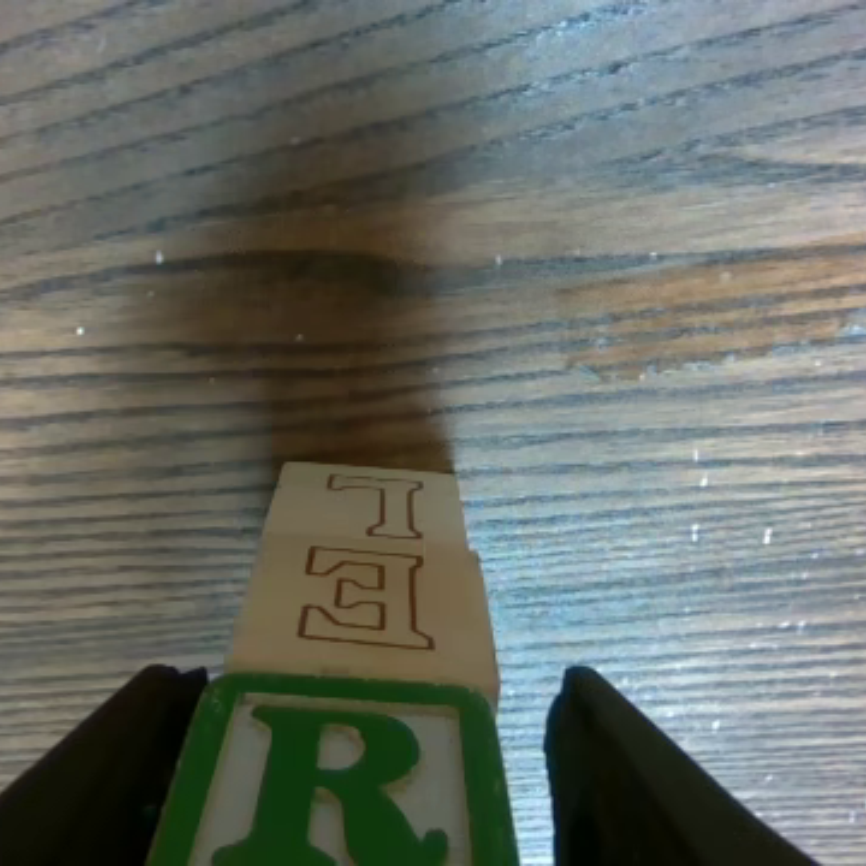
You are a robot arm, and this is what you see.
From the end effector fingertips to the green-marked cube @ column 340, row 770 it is 2.6 centimetres.
